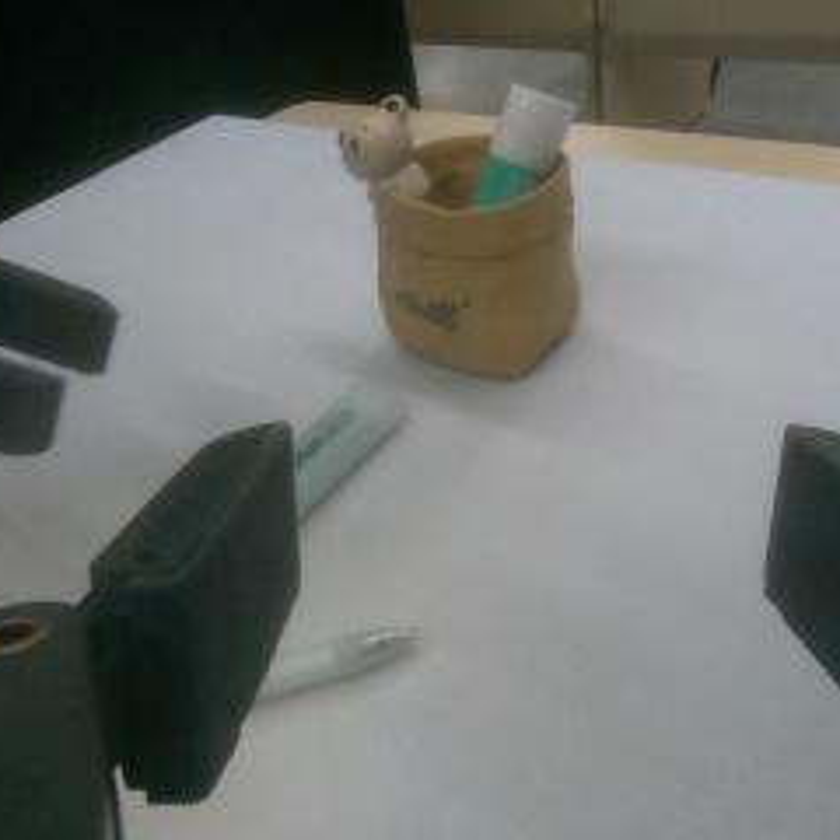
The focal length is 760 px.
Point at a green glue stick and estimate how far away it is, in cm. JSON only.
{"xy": [530, 134], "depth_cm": 27.7}
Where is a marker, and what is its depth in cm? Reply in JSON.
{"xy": [313, 666], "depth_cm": 21.8}
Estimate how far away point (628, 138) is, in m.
0.54
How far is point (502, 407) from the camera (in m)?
0.30
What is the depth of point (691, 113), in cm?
212.9
